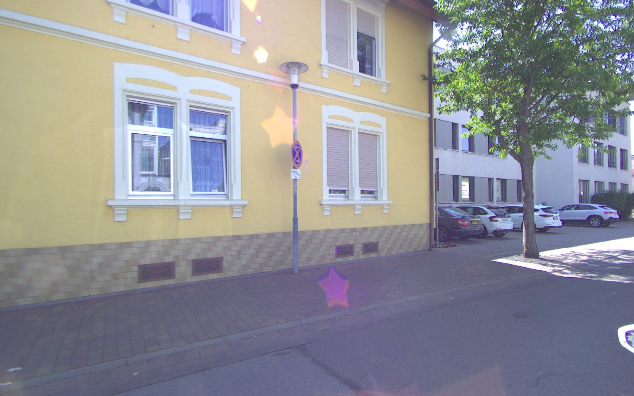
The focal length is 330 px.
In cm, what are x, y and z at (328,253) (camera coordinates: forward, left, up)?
(823, -23, -130)

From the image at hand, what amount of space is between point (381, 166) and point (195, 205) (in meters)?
5.31

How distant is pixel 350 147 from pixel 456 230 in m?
6.63

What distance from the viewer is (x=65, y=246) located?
5.22 m

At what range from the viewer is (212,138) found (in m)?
7.23

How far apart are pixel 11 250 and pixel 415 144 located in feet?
31.8

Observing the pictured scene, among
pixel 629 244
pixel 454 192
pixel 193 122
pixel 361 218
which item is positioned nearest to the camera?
pixel 193 122

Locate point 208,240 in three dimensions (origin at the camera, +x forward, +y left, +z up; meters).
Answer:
(6.55, 2.23, -0.77)

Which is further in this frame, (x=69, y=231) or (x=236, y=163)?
(x=236, y=163)

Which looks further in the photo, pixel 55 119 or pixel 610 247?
pixel 610 247

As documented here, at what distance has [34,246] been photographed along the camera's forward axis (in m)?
5.00

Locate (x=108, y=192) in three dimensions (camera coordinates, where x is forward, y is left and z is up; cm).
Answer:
(559, 363, 13)

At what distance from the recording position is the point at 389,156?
378 inches

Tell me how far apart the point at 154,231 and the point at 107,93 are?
2428mm

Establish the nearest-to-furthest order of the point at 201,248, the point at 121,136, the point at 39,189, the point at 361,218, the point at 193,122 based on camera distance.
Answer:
the point at 39,189 → the point at 121,136 → the point at 201,248 → the point at 193,122 → the point at 361,218

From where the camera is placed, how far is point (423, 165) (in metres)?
10.5

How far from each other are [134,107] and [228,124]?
1.76 metres

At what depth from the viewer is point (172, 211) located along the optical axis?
6.17m

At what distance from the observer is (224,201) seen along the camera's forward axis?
6759mm

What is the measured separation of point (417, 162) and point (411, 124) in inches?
45.0

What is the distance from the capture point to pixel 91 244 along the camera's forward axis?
5.43 m

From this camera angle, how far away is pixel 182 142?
246 inches

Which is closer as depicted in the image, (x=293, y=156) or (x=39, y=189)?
(x=39, y=189)
